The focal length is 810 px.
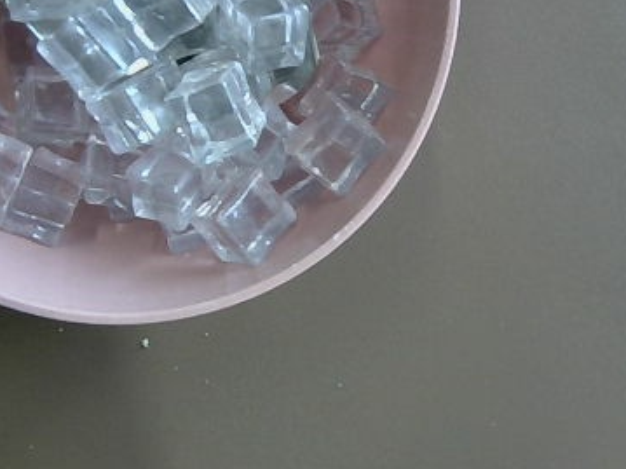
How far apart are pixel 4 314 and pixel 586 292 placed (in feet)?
0.81

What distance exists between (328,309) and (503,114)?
0.11 m

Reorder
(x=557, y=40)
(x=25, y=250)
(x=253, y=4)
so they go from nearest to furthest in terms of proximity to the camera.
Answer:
(x=253, y=4) < (x=25, y=250) < (x=557, y=40)

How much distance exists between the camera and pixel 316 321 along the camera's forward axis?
34.9 centimetres

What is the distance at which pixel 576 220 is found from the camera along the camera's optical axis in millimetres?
349

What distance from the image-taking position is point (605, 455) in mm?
366

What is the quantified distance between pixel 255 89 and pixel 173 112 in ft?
0.09

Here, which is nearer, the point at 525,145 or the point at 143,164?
the point at 143,164

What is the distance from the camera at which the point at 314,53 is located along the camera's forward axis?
251mm

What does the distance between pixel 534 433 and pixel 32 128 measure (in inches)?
9.69

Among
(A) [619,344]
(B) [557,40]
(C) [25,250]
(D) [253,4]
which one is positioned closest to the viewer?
(D) [253,4]

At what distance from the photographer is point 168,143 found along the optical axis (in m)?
0.25

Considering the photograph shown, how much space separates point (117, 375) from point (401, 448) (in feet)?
0.41

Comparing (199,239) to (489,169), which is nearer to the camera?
(199,239)

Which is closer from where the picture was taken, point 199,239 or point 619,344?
point 199,239

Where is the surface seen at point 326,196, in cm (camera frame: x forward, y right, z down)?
(26.7, 0.5, -1.3)

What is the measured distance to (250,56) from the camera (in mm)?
243

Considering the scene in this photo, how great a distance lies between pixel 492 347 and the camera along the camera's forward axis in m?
0.36

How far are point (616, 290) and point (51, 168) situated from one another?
0.792 feet

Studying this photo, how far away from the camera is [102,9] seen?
23.7cm

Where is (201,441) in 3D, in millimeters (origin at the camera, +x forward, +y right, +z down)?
(353, -48, 88)

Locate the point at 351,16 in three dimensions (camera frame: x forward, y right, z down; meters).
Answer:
(0.285, 0.014, -0.079)

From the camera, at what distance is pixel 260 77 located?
250 millimetres
